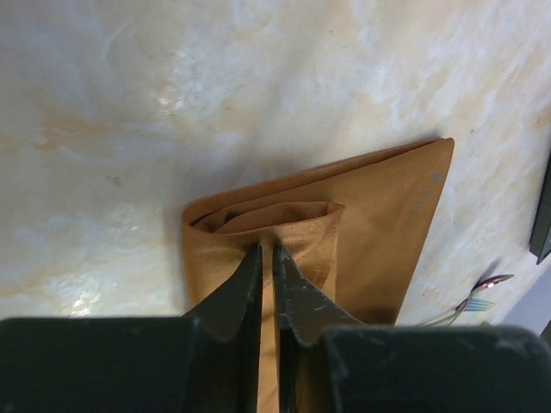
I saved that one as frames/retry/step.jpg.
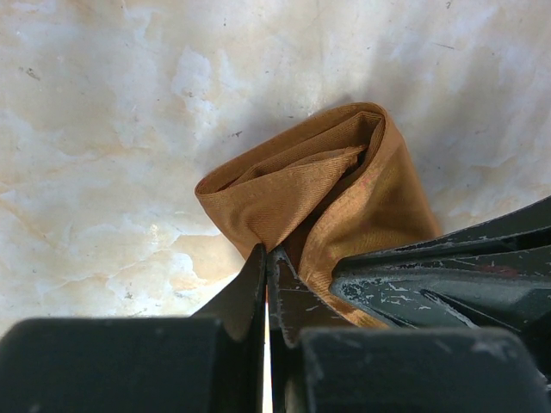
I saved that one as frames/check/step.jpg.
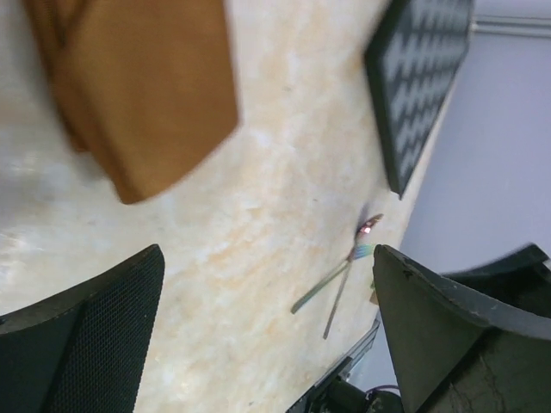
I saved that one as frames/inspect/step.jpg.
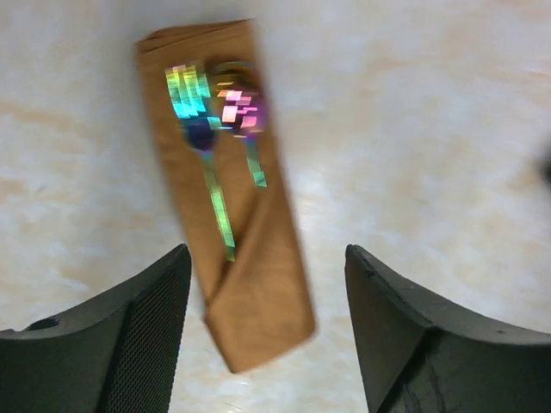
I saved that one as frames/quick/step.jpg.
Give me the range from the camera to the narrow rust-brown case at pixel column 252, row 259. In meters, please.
0.282 meters.
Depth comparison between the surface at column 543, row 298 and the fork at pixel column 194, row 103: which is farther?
The surface at column 543, row 298.
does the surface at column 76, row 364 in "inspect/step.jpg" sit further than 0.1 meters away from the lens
No.
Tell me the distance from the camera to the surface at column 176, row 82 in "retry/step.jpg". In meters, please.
0.118 meters.
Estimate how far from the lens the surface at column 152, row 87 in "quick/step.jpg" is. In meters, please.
0.238 meters.
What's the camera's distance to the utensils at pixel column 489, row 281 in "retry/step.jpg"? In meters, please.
0.474 meters.
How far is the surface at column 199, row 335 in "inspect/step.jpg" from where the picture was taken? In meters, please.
0.277 meters.
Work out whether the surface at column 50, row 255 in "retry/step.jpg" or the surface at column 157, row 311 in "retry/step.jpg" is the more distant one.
The surface at column 157, row 311 in "retry/step.jpg".
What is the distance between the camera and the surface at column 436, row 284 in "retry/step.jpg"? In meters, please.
0.389 meters.
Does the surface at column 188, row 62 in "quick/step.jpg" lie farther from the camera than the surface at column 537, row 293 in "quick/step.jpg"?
No.
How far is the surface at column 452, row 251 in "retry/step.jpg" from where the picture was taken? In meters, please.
0.359 meters.
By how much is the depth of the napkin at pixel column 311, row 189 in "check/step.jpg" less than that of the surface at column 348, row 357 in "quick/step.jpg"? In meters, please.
0.228 meters.
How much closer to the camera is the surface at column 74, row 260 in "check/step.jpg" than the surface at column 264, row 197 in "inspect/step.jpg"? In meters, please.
0.136 meters.
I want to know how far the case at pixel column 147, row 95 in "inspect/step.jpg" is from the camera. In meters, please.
0.145 meters.
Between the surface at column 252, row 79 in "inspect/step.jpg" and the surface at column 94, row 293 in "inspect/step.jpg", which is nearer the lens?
The surface at column 94, row 293 in "inspect/step.jpg".
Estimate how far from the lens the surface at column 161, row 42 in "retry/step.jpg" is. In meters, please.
0.109 meters.
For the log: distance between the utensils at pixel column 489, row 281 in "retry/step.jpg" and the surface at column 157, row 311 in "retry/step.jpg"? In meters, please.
0.449 meters.
